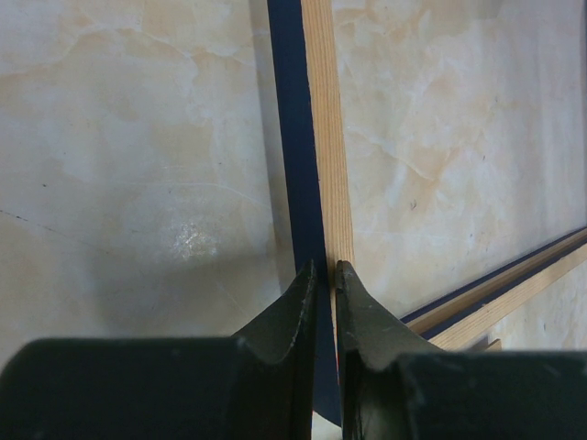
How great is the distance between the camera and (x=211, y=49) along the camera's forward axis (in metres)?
0.140

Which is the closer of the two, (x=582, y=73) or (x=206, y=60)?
(x=206, y=60)

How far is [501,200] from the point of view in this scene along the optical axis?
0.276 meters

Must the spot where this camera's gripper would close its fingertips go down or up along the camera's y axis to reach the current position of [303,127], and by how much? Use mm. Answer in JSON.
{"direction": "up", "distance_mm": 54}

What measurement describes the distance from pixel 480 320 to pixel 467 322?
17 mm

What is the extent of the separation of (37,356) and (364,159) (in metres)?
0.166

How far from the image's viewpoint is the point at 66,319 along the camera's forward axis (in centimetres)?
11.4

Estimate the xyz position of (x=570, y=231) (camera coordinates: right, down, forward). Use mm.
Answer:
(276, 11, 370)

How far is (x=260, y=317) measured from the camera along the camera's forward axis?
0.320 ft

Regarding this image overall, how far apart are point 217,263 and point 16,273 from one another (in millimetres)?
56

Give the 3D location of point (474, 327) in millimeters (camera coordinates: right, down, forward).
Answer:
(112, 67, 235)

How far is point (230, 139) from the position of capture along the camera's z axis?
144 mm

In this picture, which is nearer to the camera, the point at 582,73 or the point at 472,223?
the point at 472,223

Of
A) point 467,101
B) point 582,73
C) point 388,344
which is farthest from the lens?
point 582,73

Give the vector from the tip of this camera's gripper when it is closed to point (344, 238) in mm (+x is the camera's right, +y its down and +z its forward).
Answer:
(7, -12, 7)

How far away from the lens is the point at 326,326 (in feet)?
0.491

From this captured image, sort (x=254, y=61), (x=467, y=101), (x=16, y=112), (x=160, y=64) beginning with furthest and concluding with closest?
(x=467, y=101) > (x=254, y=61) > (x=160, y=64) > (x=16, y=112)

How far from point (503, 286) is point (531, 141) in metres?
0.126

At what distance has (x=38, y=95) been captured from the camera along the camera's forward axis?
0.110 meters

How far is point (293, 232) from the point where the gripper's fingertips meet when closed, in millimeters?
22

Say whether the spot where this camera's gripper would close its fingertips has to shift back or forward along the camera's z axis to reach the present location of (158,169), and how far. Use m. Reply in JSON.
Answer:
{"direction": "back", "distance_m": 0.020}

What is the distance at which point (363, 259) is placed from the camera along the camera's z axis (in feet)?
0.613

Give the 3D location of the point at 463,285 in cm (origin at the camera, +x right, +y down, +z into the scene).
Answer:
(10.9, 4.2, 24.4)

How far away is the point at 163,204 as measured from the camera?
0.130 meters

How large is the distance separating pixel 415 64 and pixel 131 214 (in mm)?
167

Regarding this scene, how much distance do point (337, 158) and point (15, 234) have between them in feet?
0.344
